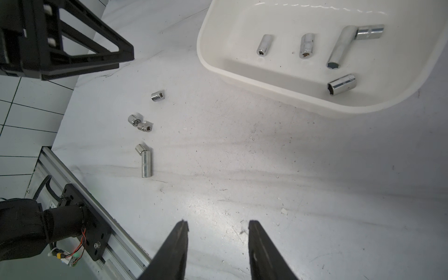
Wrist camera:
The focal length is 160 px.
If I wanted my jaws lined up with the small chrome socket at pixel (x=268, y=38), how far would I slide sideways?
[A] left 8 cm
[B] right 8 cm
[B] right 8 cm
Moving forward 30 cm along where it's aimed, does the hand stay short of the small chrome socket at pixel (x=268, y=38)?
[A] Yes
[B] No
[B] No
In the eye-in-hand camera, how far vertically is the small chrome socket at pixel (x=268, y=38) from the gripper's approach line?
[A] up 11 cm
[B] down 11 cm
[A] up 11 cm
